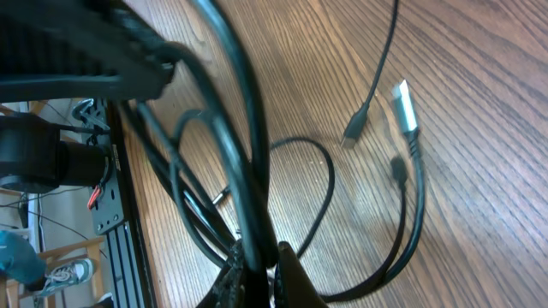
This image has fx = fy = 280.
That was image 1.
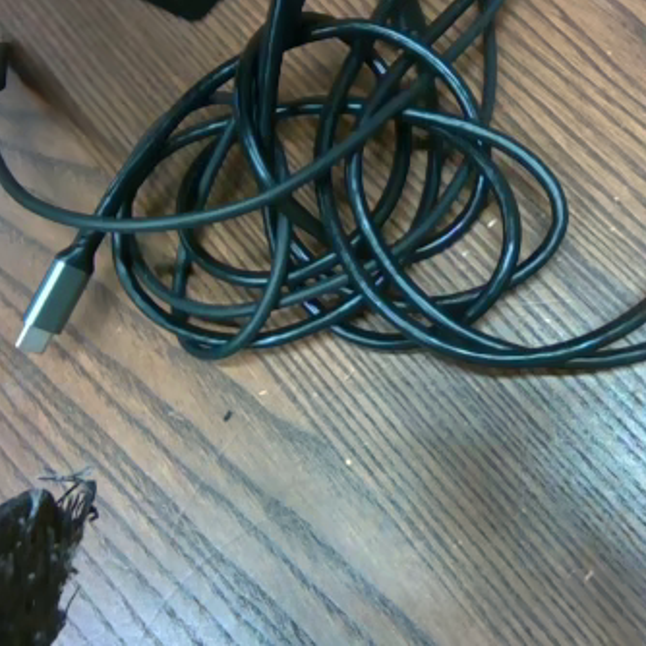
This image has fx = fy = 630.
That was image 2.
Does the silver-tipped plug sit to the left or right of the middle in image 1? right
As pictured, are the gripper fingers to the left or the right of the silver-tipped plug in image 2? right
